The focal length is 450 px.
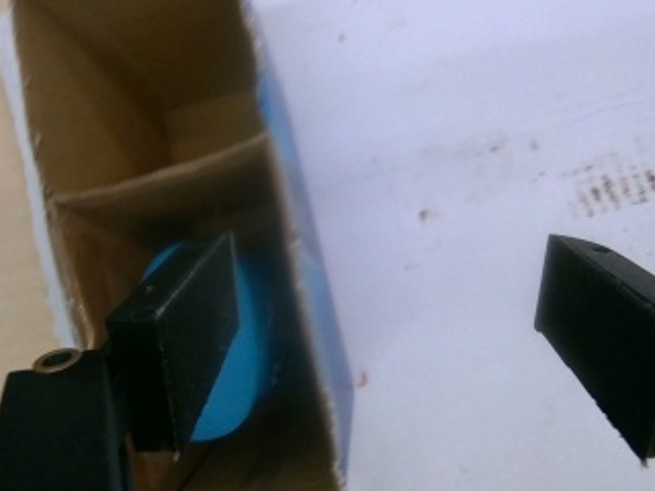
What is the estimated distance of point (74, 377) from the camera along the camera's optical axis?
6.5 cm

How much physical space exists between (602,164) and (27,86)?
0.371m

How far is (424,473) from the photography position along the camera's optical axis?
333mm

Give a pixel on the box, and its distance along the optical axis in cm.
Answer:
(103,131), 24.9 cm

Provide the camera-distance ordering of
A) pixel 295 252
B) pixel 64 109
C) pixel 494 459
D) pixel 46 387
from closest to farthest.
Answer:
pixel 46 387 → pixel 295 252 → pixel 64 109 → pixel 494 459

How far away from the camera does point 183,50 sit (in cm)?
27.8

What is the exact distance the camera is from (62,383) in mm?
64

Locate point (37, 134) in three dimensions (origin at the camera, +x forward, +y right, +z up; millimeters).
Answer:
(189, -121, 47)

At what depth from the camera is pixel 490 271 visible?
0.337m

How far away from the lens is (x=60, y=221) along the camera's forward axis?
0.187 m

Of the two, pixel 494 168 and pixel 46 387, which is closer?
pixel 46 387

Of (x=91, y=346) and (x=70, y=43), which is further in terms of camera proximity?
(x=70, y=43)

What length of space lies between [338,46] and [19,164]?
286 mm

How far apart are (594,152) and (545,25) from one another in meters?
0.109

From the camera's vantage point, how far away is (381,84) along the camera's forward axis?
0.350 m

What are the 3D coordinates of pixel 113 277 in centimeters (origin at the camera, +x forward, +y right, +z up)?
(21.9, -10.4, -1.5)

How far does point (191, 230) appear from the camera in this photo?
321mm

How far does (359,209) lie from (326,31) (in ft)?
0.480
